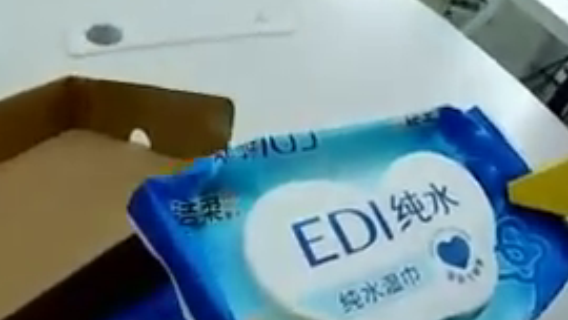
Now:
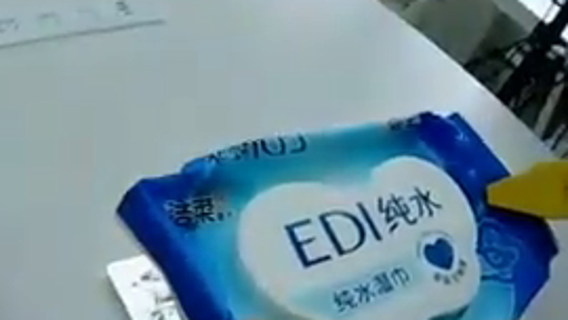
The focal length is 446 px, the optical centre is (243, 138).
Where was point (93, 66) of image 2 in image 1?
[252, 61]
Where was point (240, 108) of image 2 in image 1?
[361, 98]
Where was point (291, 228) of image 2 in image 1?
moved
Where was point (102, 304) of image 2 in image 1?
hidden
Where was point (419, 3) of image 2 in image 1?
[471, 24]
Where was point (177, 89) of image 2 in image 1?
[315, 82]
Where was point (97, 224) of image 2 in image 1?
hidden
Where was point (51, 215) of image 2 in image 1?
hidden
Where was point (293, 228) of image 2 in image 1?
moved
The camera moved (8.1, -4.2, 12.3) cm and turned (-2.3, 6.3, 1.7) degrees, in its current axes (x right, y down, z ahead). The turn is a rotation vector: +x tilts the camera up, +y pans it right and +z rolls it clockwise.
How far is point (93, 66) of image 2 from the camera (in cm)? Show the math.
In image 1: (252, 61)
Lens distortion: too large to triangulate
Estimated depth ≈ 35.8 cm
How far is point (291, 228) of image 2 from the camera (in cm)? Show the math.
In image 1: it moved, so can't triangulate
Estimated depth ≈ 14.9 cm
